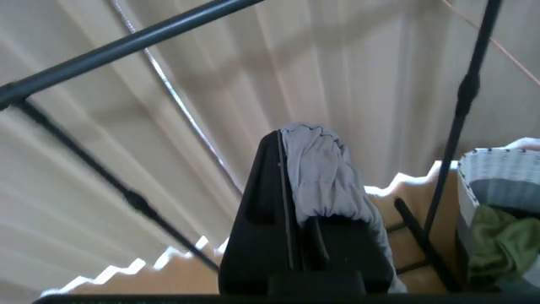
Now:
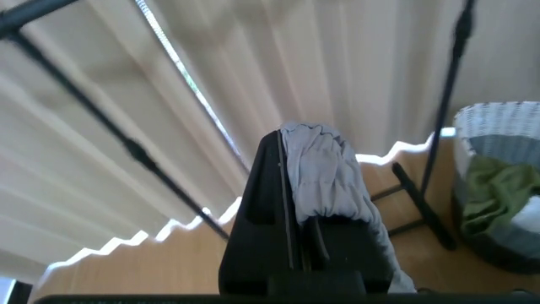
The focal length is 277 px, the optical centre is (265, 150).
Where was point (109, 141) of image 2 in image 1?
hidden
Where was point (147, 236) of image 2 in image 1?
[144, 264]
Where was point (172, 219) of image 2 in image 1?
[170, 247]
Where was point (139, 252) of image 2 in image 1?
[136, 281]
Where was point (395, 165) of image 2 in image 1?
[397, 200]
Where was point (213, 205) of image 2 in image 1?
[212, 235]
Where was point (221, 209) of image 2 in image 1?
[219, 239]
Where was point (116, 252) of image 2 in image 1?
[111, 281]
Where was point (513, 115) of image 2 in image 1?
[517, 162]
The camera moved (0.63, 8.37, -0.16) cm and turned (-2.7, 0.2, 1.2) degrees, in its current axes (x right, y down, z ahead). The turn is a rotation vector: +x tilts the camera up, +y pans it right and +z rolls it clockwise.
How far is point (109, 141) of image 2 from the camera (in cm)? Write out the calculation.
Same point in image 1: hidden, so can't triangulate
Depth by eye ≈ 89.9 cm
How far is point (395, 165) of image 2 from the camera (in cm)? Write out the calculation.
Same point in image 1: (397, 200)
Lens distortion: small
With the camera's turn undone = (397, 200) rotated by (2.7, -0.2, -1.2) degrees = (396, 184)
Parallax in y = 184 - 165 = 19 px
Pixels from centre = 184 - 150 = 34 px
Depth = (focal length · move down - pixels from centre · move ahead) / parallax = (277 · 8.37 - 34 · (-0.16)) / 19 = (2318.49 - (-5.44)) / 19 = 2323.93 / 19 = 122.3 cm
